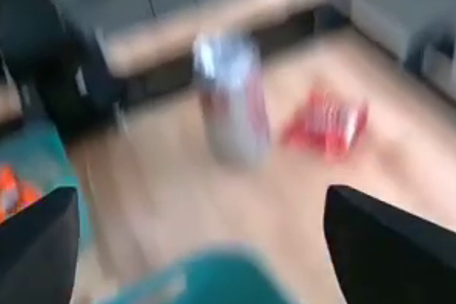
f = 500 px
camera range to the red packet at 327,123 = 52.2cm
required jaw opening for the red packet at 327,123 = 7.2cm
